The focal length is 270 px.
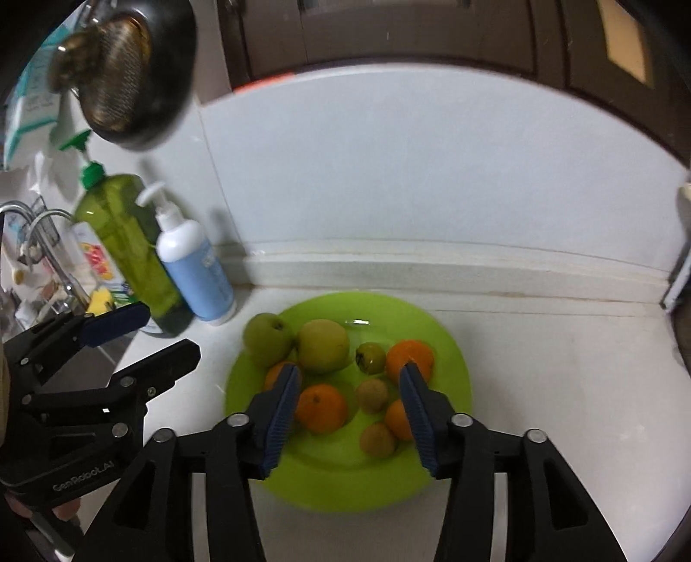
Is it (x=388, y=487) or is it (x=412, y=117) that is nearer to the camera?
(x=388, y=487)

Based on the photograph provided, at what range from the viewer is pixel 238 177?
26.0 centimetres

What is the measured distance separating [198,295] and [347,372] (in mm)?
188

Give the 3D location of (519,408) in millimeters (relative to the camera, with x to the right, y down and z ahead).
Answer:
(157, 103, 194)

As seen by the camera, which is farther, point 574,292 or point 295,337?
point 574,292

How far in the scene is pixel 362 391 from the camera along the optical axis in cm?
20.7

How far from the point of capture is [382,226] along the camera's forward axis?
11.10 inches

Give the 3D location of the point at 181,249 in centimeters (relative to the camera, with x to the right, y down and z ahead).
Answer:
(-17.2, -4.9, 23.0)

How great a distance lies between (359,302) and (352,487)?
187mm

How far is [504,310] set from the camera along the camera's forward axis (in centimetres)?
28.0

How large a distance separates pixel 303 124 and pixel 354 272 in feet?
0.58

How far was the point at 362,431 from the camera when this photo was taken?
188 mm

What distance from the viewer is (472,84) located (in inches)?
6.19

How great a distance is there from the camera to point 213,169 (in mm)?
254

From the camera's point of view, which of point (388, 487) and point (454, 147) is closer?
point (388, 487)

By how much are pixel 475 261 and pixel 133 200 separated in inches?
15.49

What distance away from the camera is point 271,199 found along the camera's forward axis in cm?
27.7

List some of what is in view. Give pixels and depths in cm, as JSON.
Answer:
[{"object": "green plate", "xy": [454, 346], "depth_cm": 23.1}]
